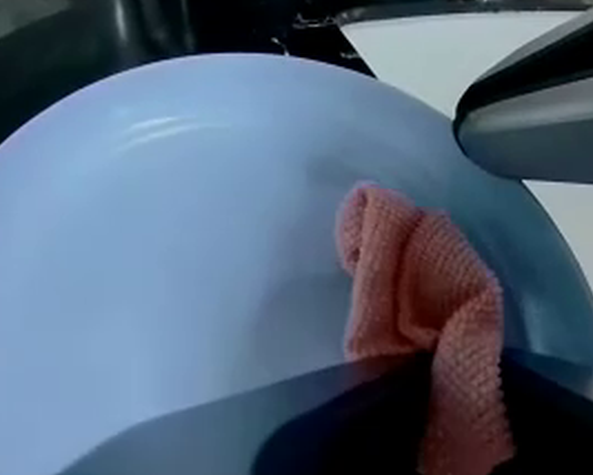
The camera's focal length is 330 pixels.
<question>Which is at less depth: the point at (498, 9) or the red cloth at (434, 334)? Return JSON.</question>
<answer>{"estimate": "red cloth at (434, 334)"}</answer>
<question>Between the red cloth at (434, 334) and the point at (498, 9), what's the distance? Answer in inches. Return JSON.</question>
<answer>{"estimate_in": 13.2}</answer>
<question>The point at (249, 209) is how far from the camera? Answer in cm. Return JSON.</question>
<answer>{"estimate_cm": 15.5}</answer>
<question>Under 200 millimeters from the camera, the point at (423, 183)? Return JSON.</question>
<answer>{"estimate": true}</answer>
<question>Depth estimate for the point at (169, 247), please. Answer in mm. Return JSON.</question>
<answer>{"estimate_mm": 154}</answer>
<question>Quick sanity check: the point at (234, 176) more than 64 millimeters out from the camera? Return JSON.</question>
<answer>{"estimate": true}</answer>
